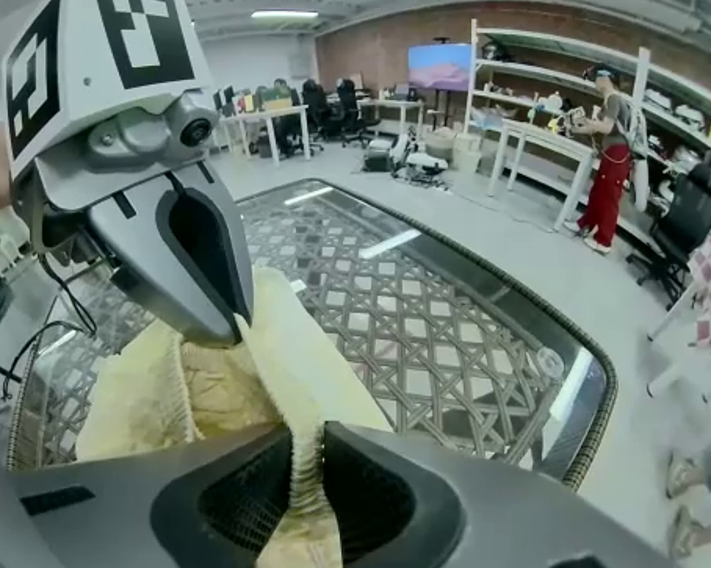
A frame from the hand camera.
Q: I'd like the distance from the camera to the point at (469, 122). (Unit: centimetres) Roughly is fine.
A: roughly 291 centimetres
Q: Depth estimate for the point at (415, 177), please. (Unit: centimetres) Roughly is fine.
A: roughly 238 centimetres
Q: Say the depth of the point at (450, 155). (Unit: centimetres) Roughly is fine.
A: roughly 283 centimetres
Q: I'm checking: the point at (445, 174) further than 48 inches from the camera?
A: yes
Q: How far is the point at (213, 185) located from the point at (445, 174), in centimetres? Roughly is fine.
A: roughly 306 centimetres
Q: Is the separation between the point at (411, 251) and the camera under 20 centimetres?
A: no
